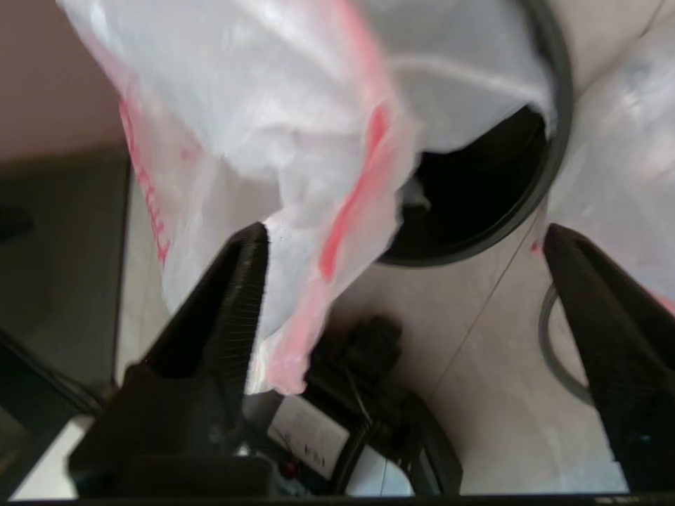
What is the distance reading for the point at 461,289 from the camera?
0.650 meters

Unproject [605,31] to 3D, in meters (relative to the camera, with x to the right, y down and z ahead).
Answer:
(0.288, -0.238, 0.460)

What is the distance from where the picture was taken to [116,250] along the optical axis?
36.76 inches

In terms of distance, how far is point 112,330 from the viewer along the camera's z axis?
3.485 ft

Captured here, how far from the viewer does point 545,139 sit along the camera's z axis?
310mm

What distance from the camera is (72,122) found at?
68.3 centimetres

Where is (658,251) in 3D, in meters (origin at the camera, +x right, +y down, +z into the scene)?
(0.316, -0.002, 0.418)

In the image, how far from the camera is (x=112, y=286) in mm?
982

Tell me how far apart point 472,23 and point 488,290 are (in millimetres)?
414

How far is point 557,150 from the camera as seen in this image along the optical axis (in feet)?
1.007

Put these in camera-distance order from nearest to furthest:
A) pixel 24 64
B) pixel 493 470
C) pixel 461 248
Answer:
pixel 461 248, pixel 24 64, pixel 493 470

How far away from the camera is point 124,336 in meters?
1.058

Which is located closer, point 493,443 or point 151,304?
point 493,443

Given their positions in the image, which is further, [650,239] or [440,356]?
[440,356]

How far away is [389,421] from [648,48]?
491 millimetres

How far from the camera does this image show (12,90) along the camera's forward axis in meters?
0.596

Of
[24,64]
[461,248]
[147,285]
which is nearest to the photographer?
[461,248]

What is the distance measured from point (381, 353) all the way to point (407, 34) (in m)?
0.443

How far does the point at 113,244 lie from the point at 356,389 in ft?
2.007

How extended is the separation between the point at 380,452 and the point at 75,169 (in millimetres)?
621

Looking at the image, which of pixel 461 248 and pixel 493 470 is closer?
pixel 461 248

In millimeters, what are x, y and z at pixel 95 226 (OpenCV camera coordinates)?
(-438, -48, 856)

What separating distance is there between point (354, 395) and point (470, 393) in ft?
0.848
